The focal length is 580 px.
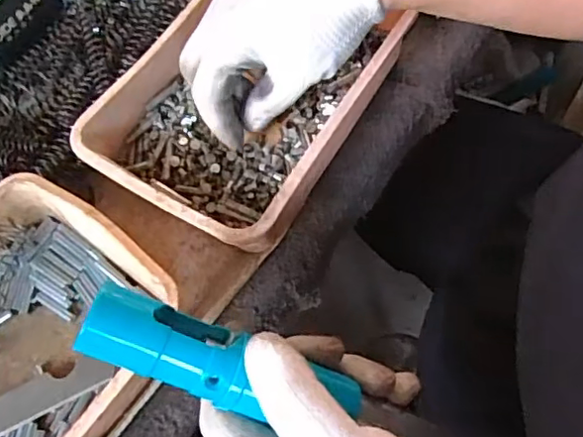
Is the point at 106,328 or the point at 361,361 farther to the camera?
the point at 361,361

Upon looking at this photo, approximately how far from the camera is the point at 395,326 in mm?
905

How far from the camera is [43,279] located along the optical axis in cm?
33.7

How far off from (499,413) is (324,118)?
0.194 meters

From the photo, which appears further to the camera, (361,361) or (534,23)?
(534,23)

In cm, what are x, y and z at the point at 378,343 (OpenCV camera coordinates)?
(12.9, 18.3, 87.6)

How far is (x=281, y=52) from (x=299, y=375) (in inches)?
6.39

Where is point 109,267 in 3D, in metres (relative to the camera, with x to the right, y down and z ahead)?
(-0.103, 0.027, 0.331)

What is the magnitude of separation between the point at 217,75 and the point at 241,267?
0.108m

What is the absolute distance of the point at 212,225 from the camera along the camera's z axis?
11.68 inches

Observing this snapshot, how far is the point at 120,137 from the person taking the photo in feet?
1.197

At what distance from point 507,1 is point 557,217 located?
0.410 feet

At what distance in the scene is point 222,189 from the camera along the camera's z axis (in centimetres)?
34.1

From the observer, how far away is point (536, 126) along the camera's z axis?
0.542 meters

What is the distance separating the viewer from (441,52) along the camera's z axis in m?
0.381

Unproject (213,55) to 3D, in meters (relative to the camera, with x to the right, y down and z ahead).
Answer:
(-0.041, -0.085, 0.297)

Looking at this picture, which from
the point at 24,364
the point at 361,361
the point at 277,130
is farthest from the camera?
the point at 277,130

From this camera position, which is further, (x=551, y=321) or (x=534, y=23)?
(x=534, y=23)

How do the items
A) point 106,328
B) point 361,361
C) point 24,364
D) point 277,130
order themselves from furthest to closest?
point 277,130 > point 24,364 > point 361,361 > point 106,328

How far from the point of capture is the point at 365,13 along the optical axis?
28.3 cm

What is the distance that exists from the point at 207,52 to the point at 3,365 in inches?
8.02

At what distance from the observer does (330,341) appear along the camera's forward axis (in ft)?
0.868
